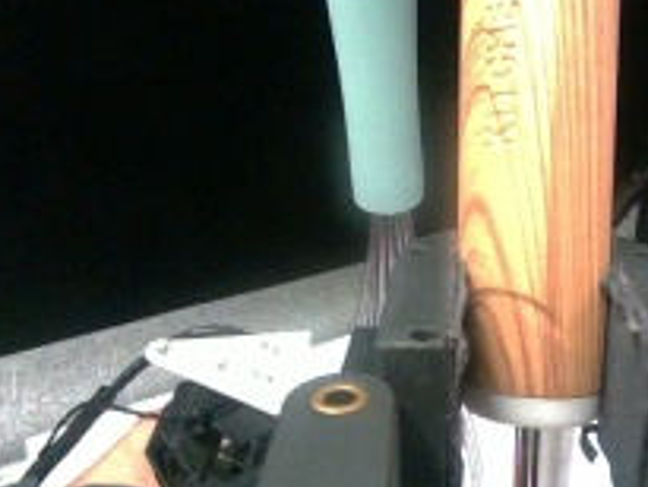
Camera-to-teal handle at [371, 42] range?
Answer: about 7.1in
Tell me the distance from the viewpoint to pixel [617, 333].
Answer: about 3.4in
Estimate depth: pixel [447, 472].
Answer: about 3.1in
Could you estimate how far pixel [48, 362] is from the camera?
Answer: about 62.0in
